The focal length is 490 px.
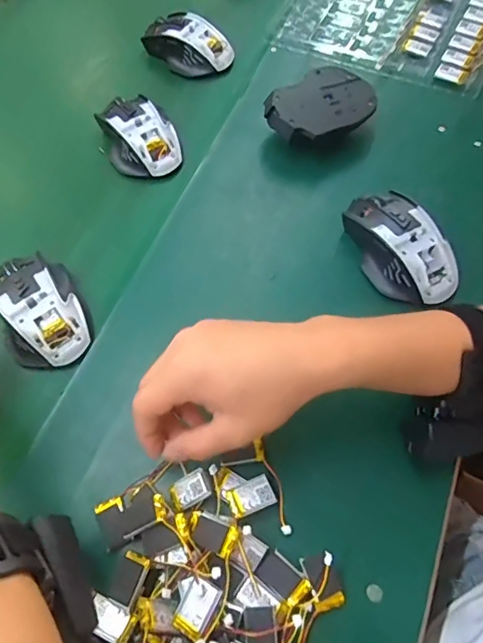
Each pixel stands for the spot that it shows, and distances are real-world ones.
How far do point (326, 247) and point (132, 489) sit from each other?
0.891 feet

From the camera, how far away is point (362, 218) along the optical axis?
44.7 centimetres

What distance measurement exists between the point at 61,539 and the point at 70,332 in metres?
0.176

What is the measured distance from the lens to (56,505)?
1.301 ft

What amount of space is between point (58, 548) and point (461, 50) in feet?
2.133

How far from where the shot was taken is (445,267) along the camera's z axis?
0.433m

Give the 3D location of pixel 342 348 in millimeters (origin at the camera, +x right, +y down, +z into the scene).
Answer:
(58, 16, 294)

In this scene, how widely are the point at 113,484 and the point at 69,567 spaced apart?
0.095 m

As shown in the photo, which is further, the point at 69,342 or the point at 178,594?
the point at 69,342

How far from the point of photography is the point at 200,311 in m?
0.450

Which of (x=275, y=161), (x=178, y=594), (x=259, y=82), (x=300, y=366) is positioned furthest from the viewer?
(x=259, y=82)

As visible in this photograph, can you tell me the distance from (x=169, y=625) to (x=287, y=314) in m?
0.253

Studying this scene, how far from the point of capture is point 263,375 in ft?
0.933

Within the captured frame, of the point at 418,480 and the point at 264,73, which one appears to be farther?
the point at 264,73

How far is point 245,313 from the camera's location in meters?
0.449

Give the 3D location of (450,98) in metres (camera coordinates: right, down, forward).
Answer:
(0.227, -0.245, 0.553)

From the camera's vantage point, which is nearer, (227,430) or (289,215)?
(227,430)

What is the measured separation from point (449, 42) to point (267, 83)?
22.4 cm

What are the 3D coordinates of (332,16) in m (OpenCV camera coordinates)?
(0.111, -0.382, 0.619)

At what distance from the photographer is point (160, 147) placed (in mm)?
505

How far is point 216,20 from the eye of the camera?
0.755 m

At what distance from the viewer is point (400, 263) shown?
1.369ft

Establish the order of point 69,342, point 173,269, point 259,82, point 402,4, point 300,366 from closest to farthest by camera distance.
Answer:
point 300,366, point 69,342, point 173,269, point 259,82, point 402,4
